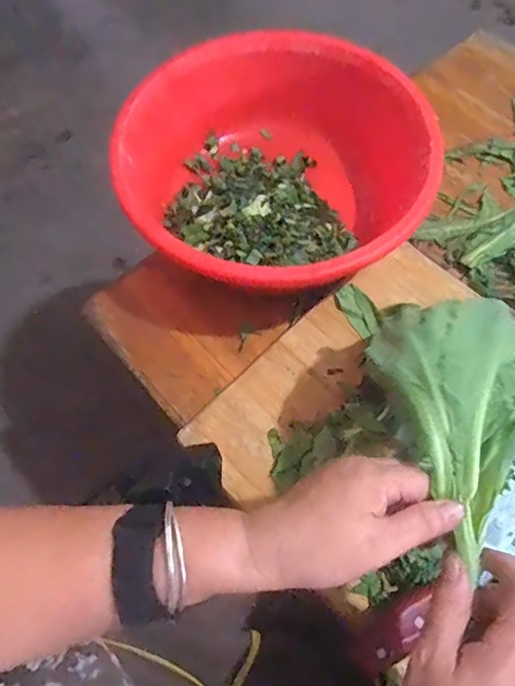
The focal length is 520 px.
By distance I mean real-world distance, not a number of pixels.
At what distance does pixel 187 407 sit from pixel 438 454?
0.243 m

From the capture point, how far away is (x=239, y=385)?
46.8 cm

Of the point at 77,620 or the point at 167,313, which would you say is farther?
the point at 167,313

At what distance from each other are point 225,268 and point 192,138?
216 mm

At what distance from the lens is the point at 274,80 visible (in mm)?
561

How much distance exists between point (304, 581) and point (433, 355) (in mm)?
161

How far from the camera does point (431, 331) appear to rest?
350 millimetres

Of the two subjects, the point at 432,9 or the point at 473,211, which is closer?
the point at 473,211

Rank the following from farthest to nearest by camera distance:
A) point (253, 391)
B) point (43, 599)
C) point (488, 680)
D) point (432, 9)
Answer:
point (432, 9) > point (253, 391) > point (43, 599) > point (488, 680)

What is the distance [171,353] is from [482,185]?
38.0 cm

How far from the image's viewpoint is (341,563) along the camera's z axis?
0.267 metres

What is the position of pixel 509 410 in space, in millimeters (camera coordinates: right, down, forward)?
(153, 41, 313)

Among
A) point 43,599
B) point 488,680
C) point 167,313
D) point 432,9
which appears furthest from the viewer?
point 432,9

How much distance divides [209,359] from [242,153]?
0.821 feet

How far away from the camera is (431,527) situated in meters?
0.276

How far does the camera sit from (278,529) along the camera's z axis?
0.273 meters

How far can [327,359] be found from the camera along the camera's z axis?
47.6 centimetres

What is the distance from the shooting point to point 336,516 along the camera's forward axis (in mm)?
271

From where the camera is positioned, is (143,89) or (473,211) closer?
(143,89)

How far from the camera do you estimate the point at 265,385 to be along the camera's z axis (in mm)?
467

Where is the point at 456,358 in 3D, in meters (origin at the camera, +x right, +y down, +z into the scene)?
(0.128, 0.010, 0.331)

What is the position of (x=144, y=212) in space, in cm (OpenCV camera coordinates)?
(-9.5, -11.0, 43.5)

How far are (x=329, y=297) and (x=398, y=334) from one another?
14.7cm
